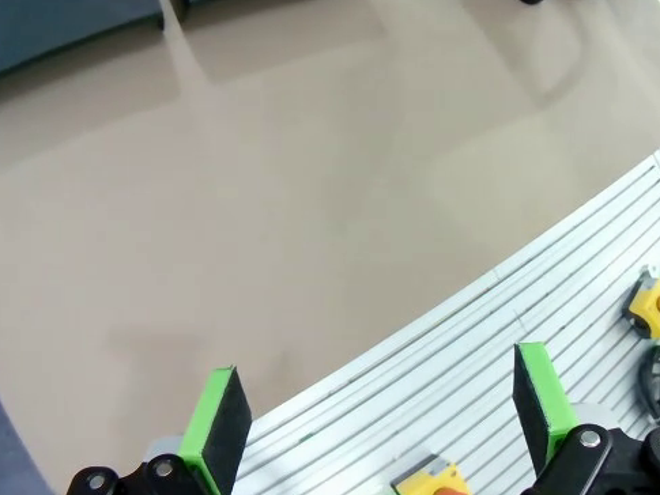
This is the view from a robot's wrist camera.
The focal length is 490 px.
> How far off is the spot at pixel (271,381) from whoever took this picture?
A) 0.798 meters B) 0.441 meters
B
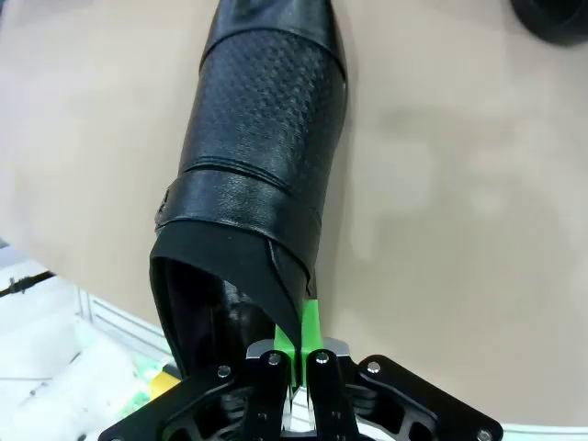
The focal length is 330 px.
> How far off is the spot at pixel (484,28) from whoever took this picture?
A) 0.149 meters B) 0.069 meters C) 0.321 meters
A
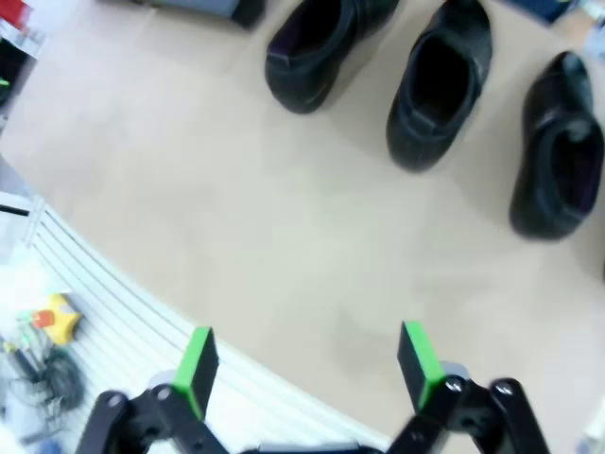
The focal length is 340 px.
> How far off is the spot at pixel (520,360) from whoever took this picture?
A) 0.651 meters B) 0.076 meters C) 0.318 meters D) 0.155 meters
C
